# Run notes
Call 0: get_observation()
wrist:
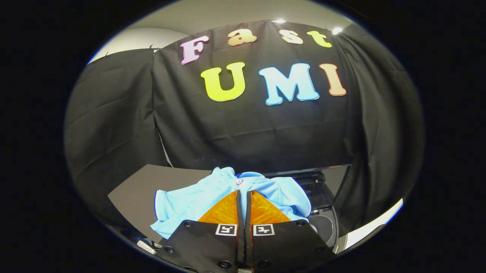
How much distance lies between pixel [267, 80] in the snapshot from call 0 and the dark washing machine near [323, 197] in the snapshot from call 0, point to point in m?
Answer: 0.764 meters
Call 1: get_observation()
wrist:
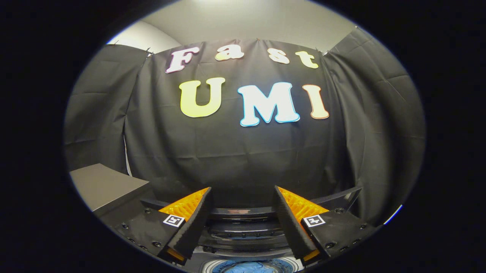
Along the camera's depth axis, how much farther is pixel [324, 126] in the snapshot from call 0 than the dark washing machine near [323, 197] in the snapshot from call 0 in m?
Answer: 0.433 meters
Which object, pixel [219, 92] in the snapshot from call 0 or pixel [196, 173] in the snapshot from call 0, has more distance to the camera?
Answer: pixel [219, 92] in the snapshot from call 0
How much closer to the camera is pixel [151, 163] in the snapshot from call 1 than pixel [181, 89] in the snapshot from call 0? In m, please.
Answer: 0.111 meters
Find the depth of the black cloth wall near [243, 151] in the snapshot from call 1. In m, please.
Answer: 0.706 meters
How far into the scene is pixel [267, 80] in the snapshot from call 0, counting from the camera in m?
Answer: 0.697 meters
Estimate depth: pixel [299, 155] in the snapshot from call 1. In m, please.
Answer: 0.703 meters
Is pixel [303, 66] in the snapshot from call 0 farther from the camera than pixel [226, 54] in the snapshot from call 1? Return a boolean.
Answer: false
